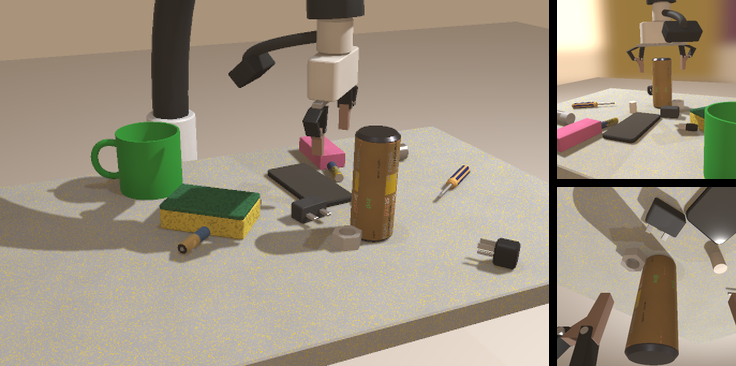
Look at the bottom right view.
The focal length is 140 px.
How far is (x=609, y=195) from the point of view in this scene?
0.557ft

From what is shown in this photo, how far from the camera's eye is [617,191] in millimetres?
165

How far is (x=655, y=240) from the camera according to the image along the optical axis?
0.203 meters

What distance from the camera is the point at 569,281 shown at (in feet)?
0.970

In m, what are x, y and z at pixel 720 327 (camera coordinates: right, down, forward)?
(0.200, 0.137, 0.366)

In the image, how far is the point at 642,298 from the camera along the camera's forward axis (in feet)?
0.553

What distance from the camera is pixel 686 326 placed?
378 mm

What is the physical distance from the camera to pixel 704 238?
18.8cm

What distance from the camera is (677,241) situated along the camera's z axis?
198 millimetres

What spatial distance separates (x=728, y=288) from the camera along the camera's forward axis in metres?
0.253

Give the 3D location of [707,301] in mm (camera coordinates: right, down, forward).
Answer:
(131, 54, 291)
